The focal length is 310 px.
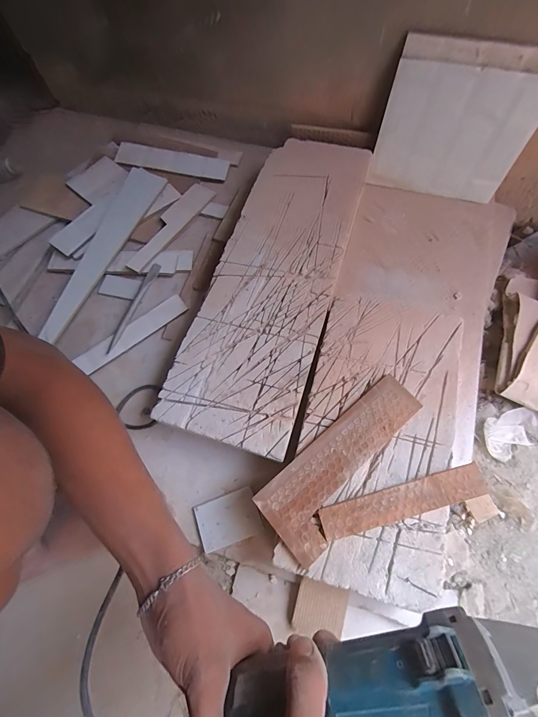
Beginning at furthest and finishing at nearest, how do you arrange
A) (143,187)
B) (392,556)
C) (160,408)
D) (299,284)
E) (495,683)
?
1. (143,187)
2. (299,284)
3. (160,408)
4. (392,556)
5. (495,683)

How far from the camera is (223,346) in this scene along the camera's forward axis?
47.1cm

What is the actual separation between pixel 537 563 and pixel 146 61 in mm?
1216

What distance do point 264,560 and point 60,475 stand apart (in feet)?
0.971

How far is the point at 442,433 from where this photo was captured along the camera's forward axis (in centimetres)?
41.6

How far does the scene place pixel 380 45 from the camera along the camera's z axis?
51.4 cm

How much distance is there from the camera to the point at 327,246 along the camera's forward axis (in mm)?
524

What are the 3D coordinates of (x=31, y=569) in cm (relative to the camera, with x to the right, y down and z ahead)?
(-28.7, 25.6, 37.7)

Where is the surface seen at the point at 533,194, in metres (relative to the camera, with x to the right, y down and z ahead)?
(0.556, -0.344, 0.656)

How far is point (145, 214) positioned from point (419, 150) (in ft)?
1.791

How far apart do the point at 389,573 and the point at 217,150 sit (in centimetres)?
82.6

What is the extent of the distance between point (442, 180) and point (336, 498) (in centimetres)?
62.9

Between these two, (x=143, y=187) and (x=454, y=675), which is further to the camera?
(x=143, y=187)

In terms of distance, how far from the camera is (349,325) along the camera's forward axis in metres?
0.472

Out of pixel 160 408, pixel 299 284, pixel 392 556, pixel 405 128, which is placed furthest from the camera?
pixel 405 128

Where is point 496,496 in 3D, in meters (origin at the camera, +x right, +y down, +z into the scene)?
(0.418, 0.254, 0.571)

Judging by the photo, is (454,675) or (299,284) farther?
(299,284)

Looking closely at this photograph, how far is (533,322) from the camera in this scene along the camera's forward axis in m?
0.613

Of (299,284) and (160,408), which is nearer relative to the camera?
(160,408)

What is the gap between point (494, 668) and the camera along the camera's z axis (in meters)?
0.172

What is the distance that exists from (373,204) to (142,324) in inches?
20.32

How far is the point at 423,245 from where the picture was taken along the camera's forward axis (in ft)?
1.991

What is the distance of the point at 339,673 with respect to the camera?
0.198m
